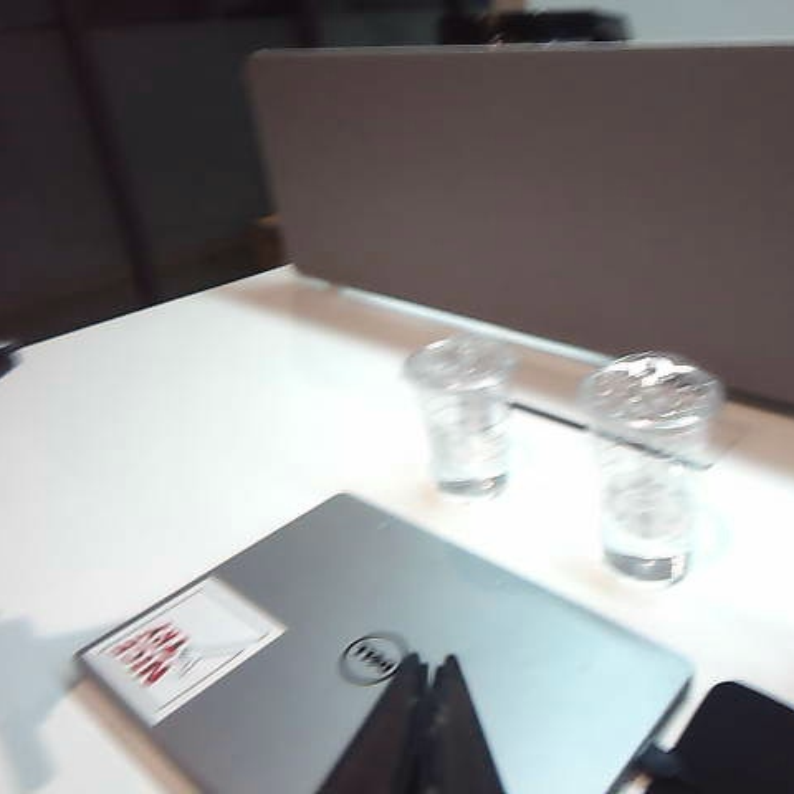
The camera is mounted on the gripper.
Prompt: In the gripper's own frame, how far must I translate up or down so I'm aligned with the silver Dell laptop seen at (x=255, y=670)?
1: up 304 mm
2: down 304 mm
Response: 2

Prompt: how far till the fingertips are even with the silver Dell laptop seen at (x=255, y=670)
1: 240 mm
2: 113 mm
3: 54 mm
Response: 1

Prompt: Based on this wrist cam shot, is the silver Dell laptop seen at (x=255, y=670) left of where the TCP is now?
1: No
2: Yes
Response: 2

